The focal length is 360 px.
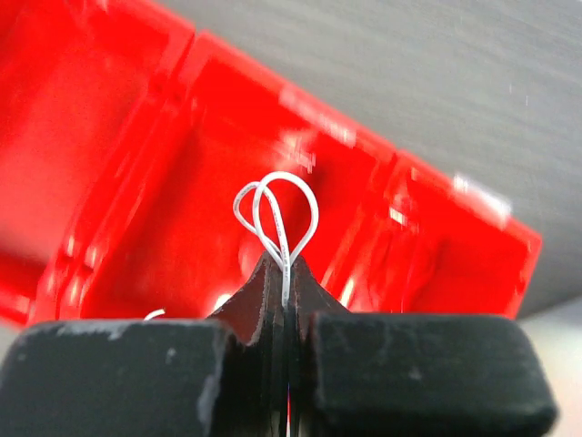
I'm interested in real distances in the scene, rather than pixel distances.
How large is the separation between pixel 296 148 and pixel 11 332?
21.5 centimetres

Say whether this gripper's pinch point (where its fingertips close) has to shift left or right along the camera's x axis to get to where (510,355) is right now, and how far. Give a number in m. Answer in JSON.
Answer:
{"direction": "right", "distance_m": 0.023}

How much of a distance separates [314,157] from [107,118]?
13.7 cm

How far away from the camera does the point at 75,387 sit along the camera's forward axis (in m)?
0.030

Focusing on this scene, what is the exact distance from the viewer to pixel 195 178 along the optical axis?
0.245m

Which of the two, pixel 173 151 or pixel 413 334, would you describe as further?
pixel 173 151

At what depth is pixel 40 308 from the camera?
0.168m

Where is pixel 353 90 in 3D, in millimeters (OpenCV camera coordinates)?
(48, -101, 277)

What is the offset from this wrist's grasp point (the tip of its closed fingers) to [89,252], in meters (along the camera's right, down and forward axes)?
(-0.088, -0.004, 0.010)

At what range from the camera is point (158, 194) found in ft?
0.758

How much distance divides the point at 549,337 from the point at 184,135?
1.159 feet

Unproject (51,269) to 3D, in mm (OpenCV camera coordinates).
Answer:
(-108, 22, 158)

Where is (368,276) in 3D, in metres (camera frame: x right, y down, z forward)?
(0.060, 0.044, 0.279)

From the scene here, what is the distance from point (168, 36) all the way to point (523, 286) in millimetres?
249

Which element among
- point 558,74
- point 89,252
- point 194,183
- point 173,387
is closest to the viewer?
point 173,387

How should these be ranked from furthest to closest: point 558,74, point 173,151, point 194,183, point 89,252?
point 558,74 → point 194,183 → point 173,151 → point 89,252

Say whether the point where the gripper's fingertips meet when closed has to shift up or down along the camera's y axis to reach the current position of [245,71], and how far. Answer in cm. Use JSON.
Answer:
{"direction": "up", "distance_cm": 9.2}

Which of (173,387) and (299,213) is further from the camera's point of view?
(299,213)

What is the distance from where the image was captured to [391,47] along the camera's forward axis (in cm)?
28.6

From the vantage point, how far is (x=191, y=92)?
172 millimetres

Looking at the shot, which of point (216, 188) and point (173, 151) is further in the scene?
point (216, 188)

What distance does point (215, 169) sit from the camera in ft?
0.812

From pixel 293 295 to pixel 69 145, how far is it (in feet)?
0.657

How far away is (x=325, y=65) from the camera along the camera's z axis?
27.1cm

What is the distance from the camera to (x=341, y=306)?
90 millimetres

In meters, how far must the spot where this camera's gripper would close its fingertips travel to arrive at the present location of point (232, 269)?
0.109

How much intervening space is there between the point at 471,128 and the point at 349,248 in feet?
0.634
